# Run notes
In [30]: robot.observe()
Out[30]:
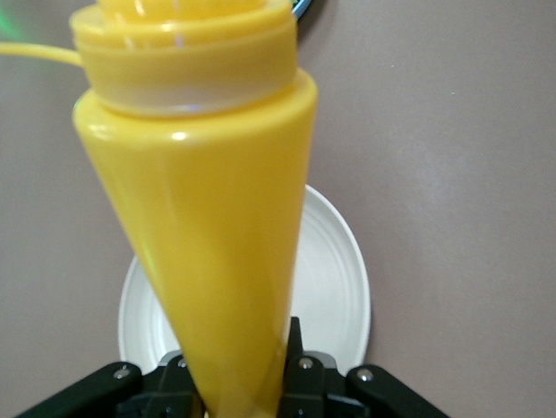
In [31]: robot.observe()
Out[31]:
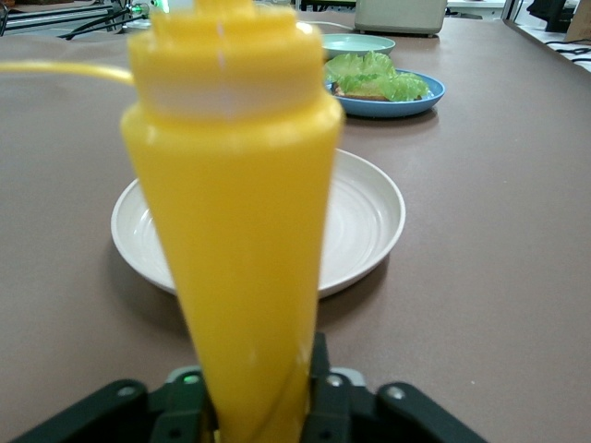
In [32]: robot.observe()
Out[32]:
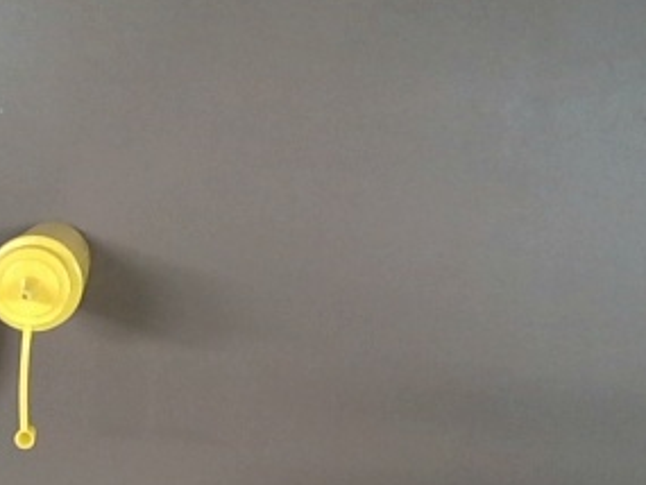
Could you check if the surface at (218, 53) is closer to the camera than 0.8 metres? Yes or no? Yes.
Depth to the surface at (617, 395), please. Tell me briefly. Its depth is about 0.617 metres.
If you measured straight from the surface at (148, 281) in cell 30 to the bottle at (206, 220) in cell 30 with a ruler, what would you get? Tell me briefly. That's roughly 0.240 metres.
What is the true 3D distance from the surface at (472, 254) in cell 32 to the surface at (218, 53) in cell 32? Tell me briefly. It's about 0.209 metres.
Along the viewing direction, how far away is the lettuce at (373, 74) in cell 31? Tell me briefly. The lettuce at (373, 74) in cell 31 sits about 0.482 metres away.
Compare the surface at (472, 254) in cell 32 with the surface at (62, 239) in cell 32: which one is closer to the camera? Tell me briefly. The surface at (62, 239) in cell 32 is closer.
